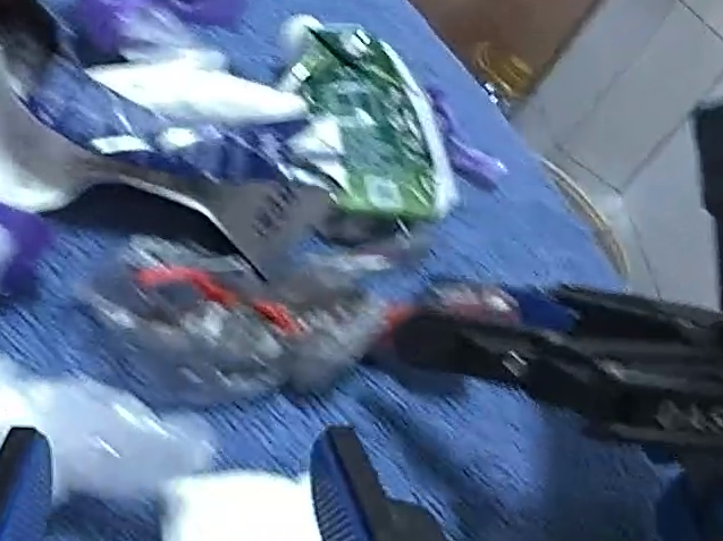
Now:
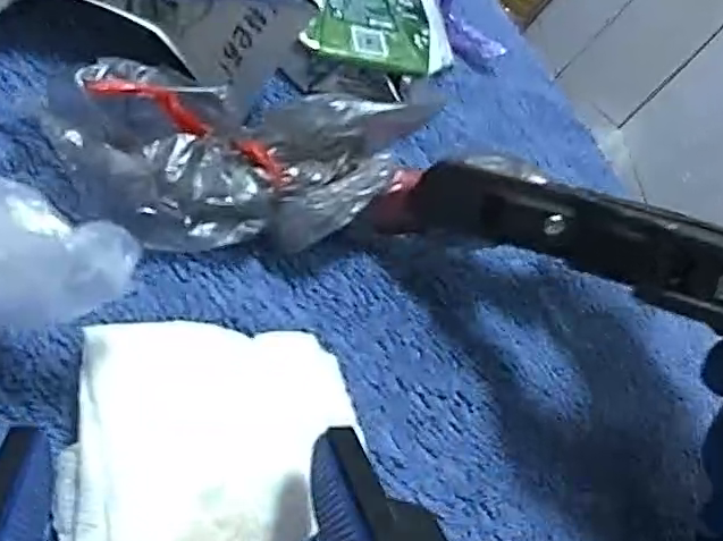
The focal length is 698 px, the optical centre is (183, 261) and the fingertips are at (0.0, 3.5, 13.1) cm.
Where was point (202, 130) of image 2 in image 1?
[231, 302]
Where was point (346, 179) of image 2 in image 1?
[348, 326]
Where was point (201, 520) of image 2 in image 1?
out of view
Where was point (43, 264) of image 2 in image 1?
[145, 454]
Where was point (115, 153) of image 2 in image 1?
[163, 329]
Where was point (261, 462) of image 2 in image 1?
out of view
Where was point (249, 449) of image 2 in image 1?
out of view
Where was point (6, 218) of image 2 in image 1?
[115, 420]
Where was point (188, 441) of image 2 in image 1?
out of view
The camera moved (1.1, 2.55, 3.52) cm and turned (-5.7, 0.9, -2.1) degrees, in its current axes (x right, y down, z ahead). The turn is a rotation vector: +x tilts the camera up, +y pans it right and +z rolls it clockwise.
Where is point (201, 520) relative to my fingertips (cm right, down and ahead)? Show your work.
Same point in image 1: out of view, so can't triangulate
Estimated depth: about 12.3 cm
Right of the camera: about 0.3 cm
Down from the camera: about 4.8 cm
Offset = (right, down, depth) - fingertips = (0.3, 4.8, 12.3) - (0.0, 3.5, 13.1) = (0.3, 1.3, -0.8) cm
Between the fingers? maybe
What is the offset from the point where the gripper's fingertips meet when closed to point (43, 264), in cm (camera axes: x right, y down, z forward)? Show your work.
Same point in image 1: (145, 454)
Lens distortion: small
With the camera's turn undone = (145, 454) rotated by (5.7, -0.9, 2.1) degrees = (129, 380)
Parallax in y = 380 - 264 = 116 px
Pixels from centre = 380 - 261 = 119 px
Depth = (focal length * move down - pixels from centre * move ahead) / parallax = (698 * 2.55 - 119 * 3.52) / 116 = (1779.9 - 418.88) / 116 = 1361.02 / 116 = 11.7 cm
Right of the camera = (x - centre x) * depth / focal length = (43 - 183) * 11.7 / 698 = -2.3 cm
Down from the camera = (y - centre y) * depth / focal length = (264 - 261) * 11.7 / 698 = 0.1 cm
Offset = (right, down, depth) - fingertips = (-2.3, 0.1, 11.7) - (0.0, 3.5, 13.1) = (-2.3, -3.4, -1.4) cm
Between the fingers? no
